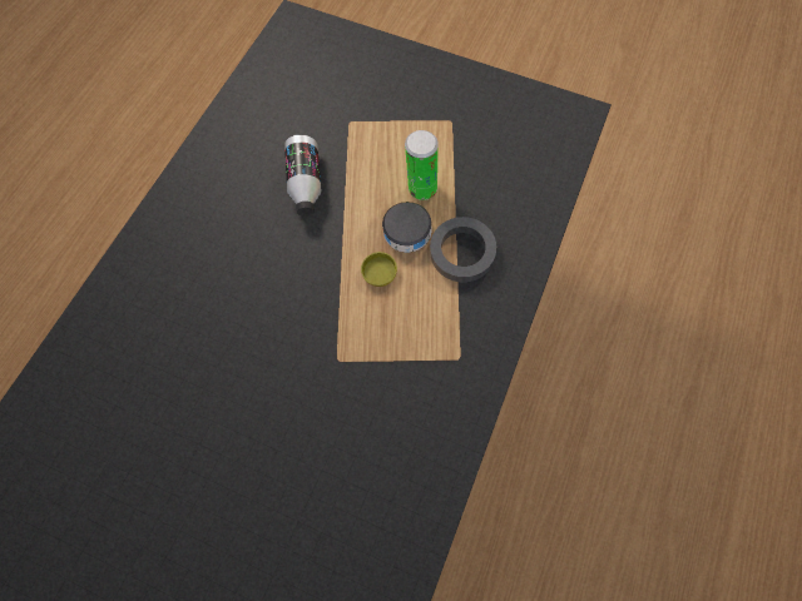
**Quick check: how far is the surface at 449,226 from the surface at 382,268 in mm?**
about 137 mm

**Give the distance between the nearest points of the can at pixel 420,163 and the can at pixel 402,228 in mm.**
about 23 mm

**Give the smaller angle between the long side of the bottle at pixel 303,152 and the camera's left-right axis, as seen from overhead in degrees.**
about 83°

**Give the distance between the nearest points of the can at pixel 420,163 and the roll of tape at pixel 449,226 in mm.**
about 63 mm

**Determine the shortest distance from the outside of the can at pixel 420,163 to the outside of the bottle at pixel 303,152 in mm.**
about 155 mm

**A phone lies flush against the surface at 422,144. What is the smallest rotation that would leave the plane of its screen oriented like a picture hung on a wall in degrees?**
about 90°

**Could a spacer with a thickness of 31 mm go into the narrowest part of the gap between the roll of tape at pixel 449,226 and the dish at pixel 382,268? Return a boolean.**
true

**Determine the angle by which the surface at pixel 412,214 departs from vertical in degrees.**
about 90°

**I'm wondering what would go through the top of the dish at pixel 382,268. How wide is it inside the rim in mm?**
about 57 mm

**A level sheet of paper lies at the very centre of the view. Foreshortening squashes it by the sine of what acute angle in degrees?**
about 70°

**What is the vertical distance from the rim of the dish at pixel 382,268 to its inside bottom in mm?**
about 13 mm

